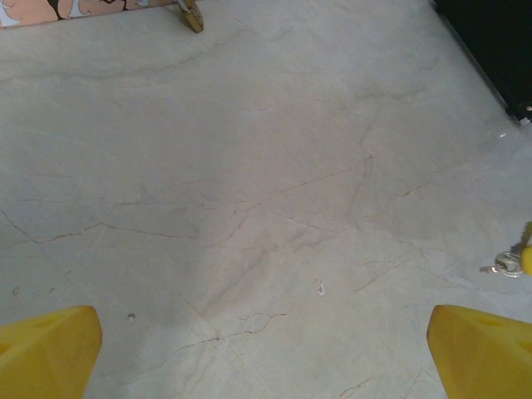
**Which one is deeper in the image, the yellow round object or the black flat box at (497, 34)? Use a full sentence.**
Between the yellow round object and the black flat box at (497, 34), the one that lies farther from the camera is the black flat box.

